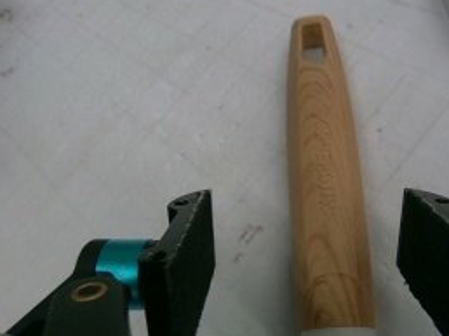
### The wooden handle at (x=326, y=181): how wide? I need it in cm. Answer in a sentence.
I'd say 2.1 centimetres.

